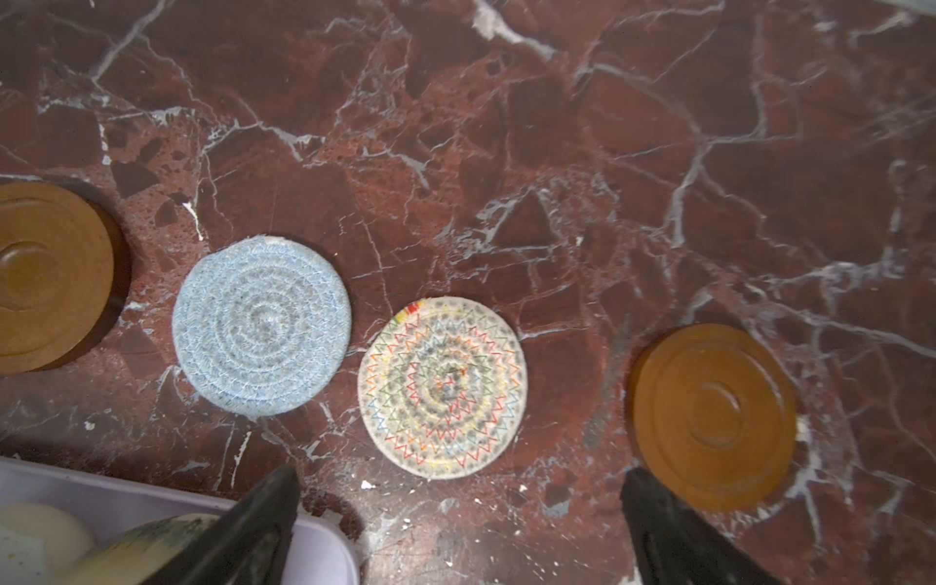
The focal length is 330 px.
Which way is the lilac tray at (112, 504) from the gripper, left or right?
Left
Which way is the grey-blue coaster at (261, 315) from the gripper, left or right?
Left
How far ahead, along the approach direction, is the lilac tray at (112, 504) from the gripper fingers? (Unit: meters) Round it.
0.06 meters
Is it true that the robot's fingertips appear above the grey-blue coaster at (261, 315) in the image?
No
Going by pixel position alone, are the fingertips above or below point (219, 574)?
Above
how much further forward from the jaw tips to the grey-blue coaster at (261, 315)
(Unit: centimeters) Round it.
12 centimeters
